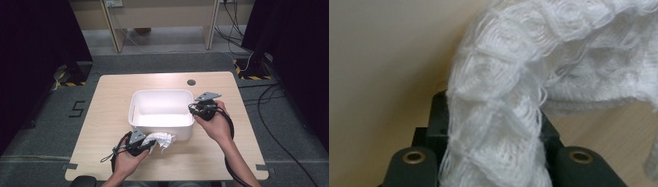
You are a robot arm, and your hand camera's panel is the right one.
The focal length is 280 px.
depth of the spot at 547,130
The spot at 547,130 sits about 9 centimetres away.
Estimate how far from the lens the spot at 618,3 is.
About 9 centimetres from the camera.
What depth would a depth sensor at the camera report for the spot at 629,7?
That's 9 centimetres.
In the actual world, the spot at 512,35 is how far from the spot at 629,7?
Approximately 4 centimetres.
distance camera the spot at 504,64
Approximately 8 centimetres.
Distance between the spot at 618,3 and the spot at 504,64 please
That's roughly 4 centimetres.
